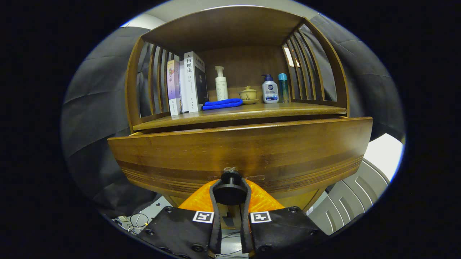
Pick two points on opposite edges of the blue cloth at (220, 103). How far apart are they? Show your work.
Physical size ≈ 13.5 cm
Endpoints: (202, 106), (242, 101)
Size in pixels = √((242 − 202)² + (106 − 101)²) = 40 px
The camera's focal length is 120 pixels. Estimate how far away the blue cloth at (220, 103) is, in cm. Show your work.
Depth = focal length × physical size / size in pixels = 120 × 13.5 / 40 = 40.5 cm
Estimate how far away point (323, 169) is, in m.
0.139
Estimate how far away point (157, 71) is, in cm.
31.1
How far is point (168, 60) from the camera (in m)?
0.355
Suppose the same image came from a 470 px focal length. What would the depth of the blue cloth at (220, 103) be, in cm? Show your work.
Depth = focal length × physical size / size in pixels = 470 × 13.5 / 40 = 158.6 cm
